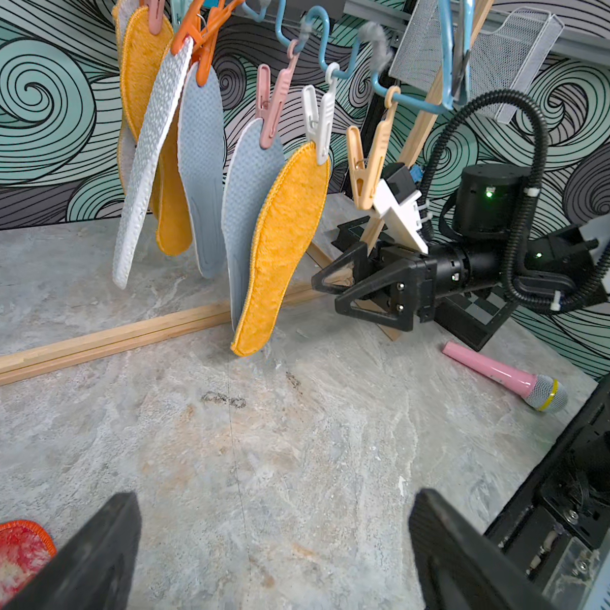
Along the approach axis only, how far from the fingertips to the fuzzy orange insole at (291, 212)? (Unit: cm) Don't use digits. Twenty-seven centimetres.
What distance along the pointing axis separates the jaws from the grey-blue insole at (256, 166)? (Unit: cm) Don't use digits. Twenty-nine centimetres.
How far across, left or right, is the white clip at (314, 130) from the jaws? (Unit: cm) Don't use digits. Four centimetres to the right.
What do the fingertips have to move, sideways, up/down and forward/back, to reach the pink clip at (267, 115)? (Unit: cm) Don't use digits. One centimetre to the left, ten centimetres up, twenty-nine centimetres forward.
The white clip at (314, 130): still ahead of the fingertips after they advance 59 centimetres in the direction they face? Nope.
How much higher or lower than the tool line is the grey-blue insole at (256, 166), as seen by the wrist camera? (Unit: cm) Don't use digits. Six centimetres up.
